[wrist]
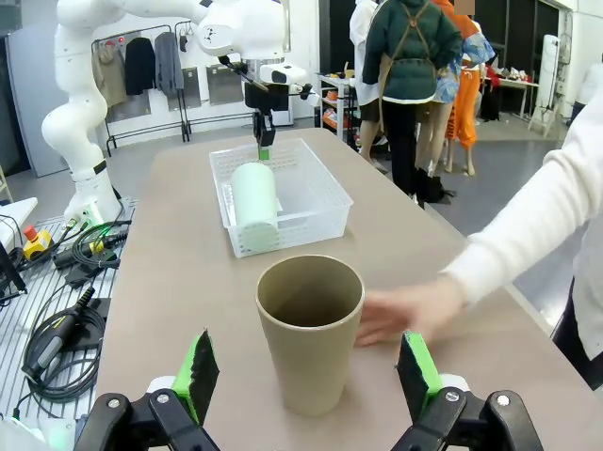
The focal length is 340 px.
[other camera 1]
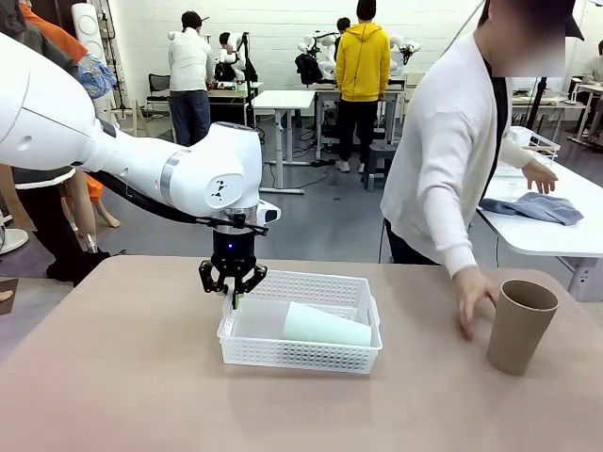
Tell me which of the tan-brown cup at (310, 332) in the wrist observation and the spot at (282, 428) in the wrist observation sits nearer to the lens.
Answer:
the tan-brown cup at (310, 332) in the wrist observation
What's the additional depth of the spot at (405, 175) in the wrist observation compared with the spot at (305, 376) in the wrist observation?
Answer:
about 192.0 centimeters
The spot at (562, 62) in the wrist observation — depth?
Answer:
about 413.7 centimeters
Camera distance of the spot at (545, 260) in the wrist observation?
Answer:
about 179.7 centimeters
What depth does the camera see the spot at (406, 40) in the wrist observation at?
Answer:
about 165.6 centimeters
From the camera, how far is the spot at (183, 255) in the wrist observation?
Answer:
about 56.2 centimeters
